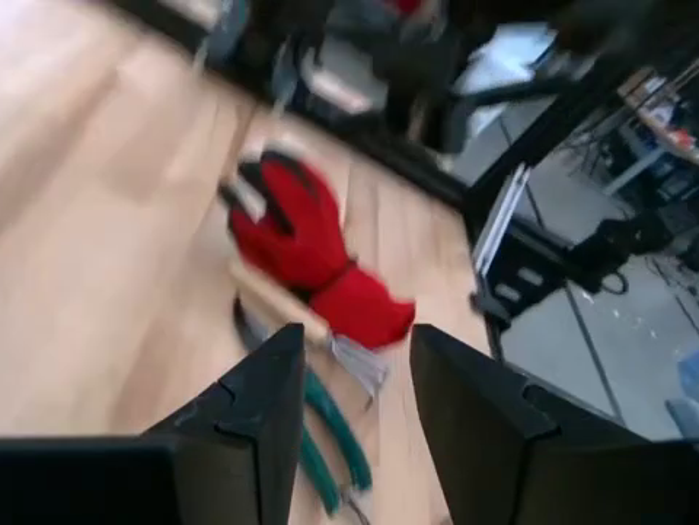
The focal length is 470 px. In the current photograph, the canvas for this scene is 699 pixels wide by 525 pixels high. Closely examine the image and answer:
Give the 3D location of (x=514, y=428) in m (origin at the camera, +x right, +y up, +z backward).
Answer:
(0.022, -0.022, -0.063)

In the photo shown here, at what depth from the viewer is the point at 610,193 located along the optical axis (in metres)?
3.725

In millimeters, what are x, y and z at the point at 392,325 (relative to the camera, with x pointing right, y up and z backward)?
(31, -47, -354)

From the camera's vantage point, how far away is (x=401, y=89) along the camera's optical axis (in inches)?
9.71

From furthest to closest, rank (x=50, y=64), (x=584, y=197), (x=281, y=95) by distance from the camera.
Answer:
(x=584, y=197) → (x=281, y=95) → (x=50, y=64)

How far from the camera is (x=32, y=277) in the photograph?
0.288 m

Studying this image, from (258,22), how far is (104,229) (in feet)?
1.081

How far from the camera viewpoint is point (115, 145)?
0.399 m

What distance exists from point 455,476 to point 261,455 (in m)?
0.038

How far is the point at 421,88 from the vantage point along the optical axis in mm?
235

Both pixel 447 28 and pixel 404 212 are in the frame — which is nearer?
pixel 447 28

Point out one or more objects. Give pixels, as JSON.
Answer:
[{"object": "small metal rake", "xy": [358, 358]}]

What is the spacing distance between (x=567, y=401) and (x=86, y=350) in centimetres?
28.7

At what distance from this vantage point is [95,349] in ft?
0.926

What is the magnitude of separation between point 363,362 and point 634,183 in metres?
3.866

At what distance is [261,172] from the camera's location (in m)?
0.325

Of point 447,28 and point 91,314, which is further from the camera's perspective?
point 91,314

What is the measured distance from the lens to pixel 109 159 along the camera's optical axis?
1.263ft
